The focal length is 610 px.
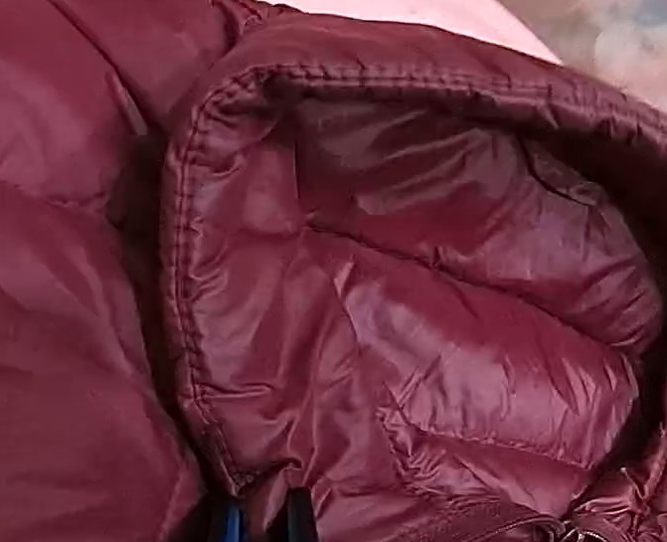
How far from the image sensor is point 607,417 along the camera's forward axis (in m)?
0.19

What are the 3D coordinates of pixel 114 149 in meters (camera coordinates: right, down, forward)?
(-0.048, -0.028, 0.130)

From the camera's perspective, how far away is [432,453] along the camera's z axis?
14.8 cm

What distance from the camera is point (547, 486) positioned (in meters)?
0.16

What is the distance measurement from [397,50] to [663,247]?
0.14m

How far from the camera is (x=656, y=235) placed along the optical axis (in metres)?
0.20

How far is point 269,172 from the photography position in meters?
0.13

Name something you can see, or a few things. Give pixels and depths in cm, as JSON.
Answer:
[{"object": "hood", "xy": [461, 264], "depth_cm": 17.6}, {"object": "zipper", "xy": [471, 532], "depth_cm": 13.5}]

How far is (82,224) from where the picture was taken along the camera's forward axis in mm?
119

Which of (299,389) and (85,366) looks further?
(299,389)

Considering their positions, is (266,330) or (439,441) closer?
(266,330)

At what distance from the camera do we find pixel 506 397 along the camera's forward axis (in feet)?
0.55

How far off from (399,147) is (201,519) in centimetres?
10.0

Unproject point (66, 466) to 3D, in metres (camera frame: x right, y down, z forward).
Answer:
(-0.045, 0.033, 0.092)

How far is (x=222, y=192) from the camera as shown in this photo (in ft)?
0.40

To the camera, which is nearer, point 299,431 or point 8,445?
point 8,445

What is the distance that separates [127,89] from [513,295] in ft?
0.42

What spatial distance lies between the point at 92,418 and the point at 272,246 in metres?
0.05
